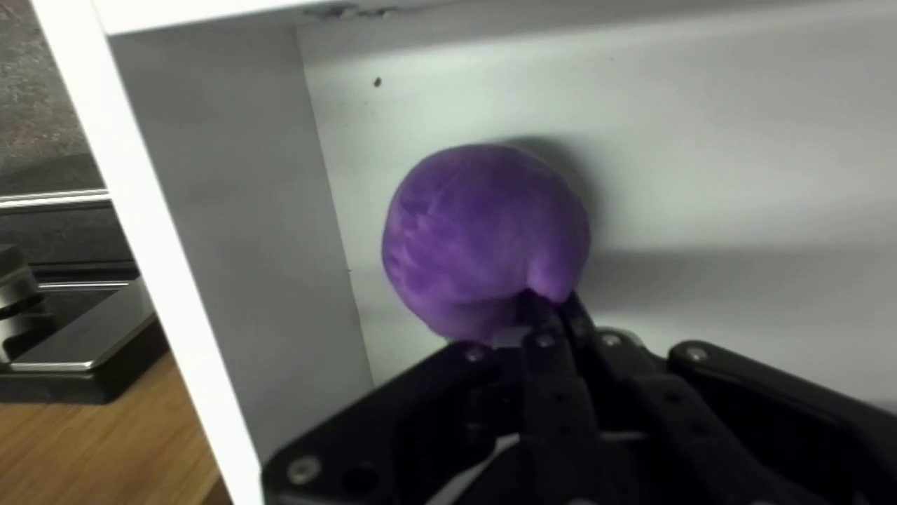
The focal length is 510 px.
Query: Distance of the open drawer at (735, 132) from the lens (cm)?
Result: 18.2 cm.
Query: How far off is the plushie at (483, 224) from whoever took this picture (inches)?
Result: 5.8 in.
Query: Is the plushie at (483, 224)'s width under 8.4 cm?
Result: Yes.
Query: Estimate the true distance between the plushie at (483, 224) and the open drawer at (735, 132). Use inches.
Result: 4.1 in.
